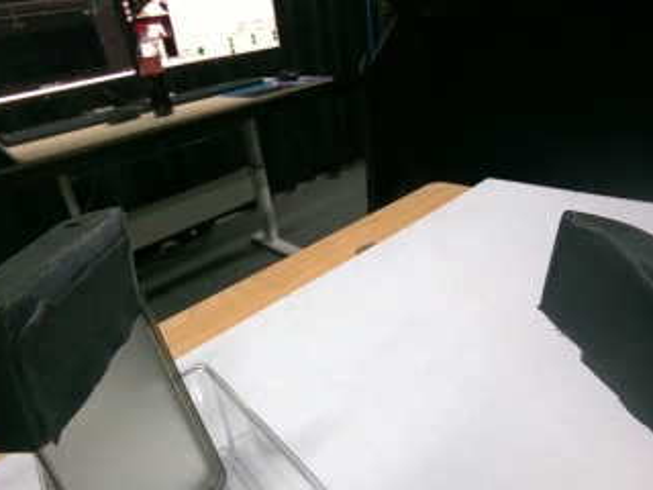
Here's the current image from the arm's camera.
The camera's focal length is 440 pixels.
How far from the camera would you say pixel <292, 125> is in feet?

About 8.1 ft.

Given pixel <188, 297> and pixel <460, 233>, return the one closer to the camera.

Pixel <460, 233>.

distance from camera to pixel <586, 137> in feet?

About 4.0 ft.

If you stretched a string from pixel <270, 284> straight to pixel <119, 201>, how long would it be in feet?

About 5.2 ft.

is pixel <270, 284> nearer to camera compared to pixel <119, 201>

Yep.

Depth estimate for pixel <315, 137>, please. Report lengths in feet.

About 8.5 ft.

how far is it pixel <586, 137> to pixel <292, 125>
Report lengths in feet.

About 5.2 ft.

